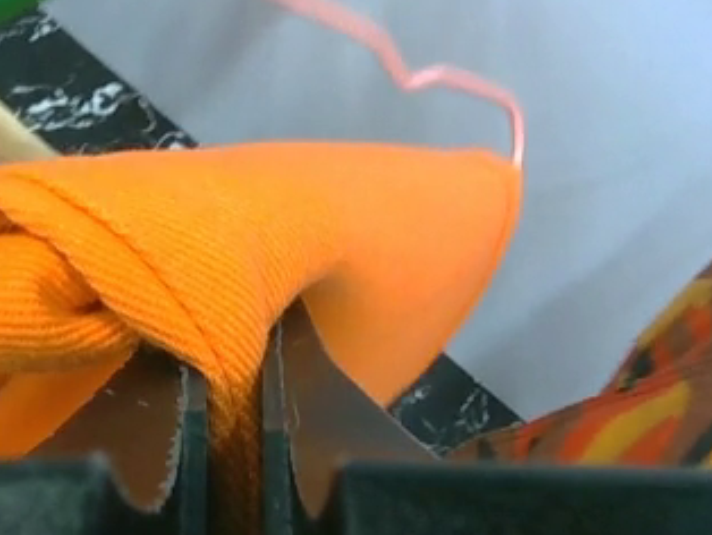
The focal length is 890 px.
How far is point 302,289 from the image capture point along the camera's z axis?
130mm

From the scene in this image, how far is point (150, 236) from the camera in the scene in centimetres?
10.3

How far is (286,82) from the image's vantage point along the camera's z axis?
2.289ft

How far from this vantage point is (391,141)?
682 millimetres

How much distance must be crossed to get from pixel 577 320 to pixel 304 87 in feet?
0.891

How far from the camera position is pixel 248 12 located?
676mm

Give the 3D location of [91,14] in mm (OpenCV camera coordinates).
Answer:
(-235, -225, 754)

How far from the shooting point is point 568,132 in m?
0.610

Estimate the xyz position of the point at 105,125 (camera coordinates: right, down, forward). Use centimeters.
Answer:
(-21.3, -12.0, 73.0)

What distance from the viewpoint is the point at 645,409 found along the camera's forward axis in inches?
16.31

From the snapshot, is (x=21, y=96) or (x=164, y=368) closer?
(x=164, y=368)

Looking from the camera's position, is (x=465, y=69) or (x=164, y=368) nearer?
(x=164, y=368)

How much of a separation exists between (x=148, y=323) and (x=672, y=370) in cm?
36.6

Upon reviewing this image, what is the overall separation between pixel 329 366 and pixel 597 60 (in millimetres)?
513

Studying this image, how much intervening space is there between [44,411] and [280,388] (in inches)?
1.64

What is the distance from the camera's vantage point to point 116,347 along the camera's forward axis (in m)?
0.105

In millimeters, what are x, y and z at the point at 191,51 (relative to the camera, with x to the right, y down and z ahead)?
(-138, -182, 724)

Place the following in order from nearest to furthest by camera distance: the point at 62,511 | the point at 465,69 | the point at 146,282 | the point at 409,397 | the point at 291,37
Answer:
the point at 62,511
the point at 146,282
the point at 465,69
the point at 291,37
the point at 409,397

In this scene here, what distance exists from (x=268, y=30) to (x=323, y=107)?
2.90 inches

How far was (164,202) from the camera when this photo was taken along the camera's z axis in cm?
10.9

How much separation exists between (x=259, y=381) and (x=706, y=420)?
12.20 inches

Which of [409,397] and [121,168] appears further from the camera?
[409,397]

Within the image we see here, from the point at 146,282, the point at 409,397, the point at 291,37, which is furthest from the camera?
the point at 409,397
